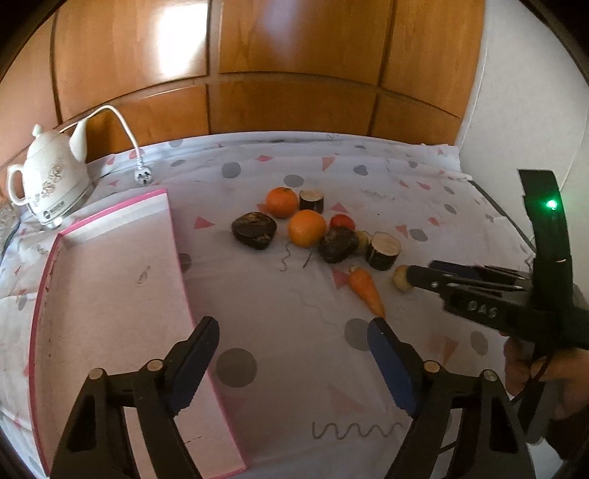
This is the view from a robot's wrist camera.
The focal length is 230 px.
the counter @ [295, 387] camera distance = 14.2 centimetres
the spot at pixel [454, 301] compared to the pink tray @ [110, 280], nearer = the spot at pixel [454, 301]
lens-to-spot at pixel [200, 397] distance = 12.7 centimetres
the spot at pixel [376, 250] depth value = 22.0 centimetres
